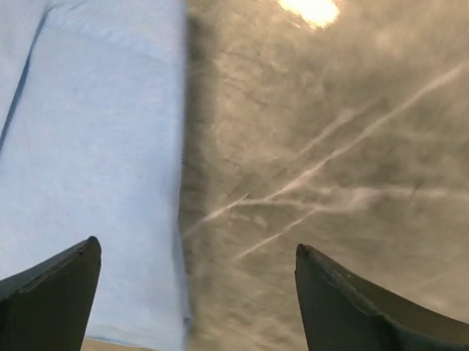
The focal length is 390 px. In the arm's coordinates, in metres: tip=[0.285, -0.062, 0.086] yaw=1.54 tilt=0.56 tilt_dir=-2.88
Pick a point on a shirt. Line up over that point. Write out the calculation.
Shirt: at (39, 87)
Spot straight below the gripper: (227, 189)
Offset right in the image ≈ -0.094 m
Offset up in the image ≈ 0.056 m
Image right, in the arm's axes = (cos(yaw), sin(yaw)) = (cos(1.54), sin(1.54)) = (0.031, 1.000)
Image up, in the arm's axes = (-sin(yaw), cos(yaw)) = (-1.000, 0.031)
Move = offset right × image right + offset up × image up = -0.094 × (0.031, 1.000) + 0.056 × (-1.000, 0.031) = (-0.059, -0.092) m
Target = tip + move = (0.285, -0.062) + (-0.059, -0.092) = (0.226, -0.154) m
Length of the move = √((-0.059)² + (-0.092)²) = 0.109 m
Already lined up (within 0.02 m)? 0.109 ≥ 0.02, so no
